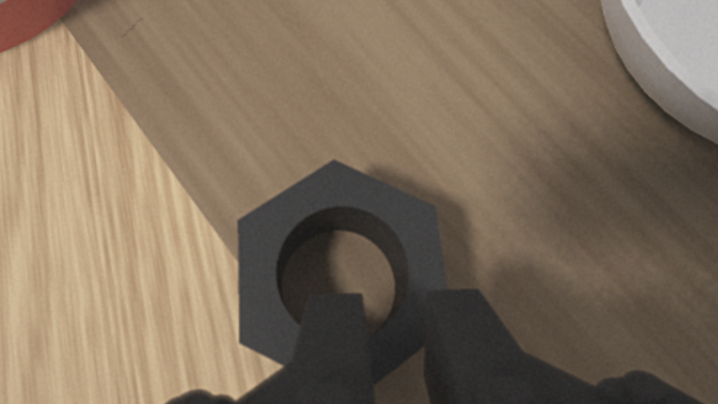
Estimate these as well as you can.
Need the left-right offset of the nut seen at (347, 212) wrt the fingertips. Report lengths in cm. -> 0.6 centimetres to the left, more or less.
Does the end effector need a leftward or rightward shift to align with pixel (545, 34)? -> My answer: right.
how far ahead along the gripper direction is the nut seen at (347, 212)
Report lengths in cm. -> Estimated 2.8 centimetres.
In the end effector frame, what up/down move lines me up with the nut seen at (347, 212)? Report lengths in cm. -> Move 0.9 centimetres up.
